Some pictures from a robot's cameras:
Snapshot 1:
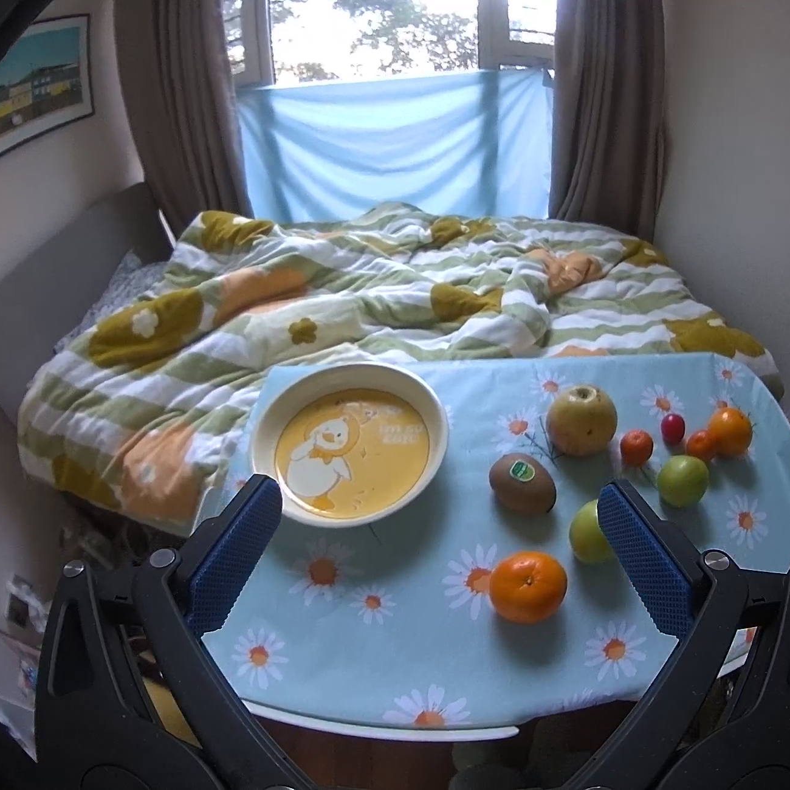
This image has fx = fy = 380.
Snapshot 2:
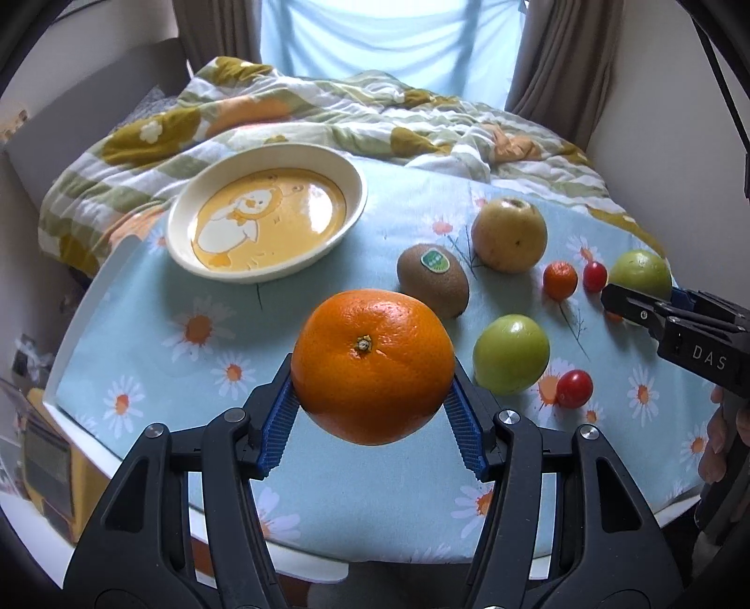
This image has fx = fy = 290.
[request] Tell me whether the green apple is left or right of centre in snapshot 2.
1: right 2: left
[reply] 1
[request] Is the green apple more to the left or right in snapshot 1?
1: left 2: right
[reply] 2
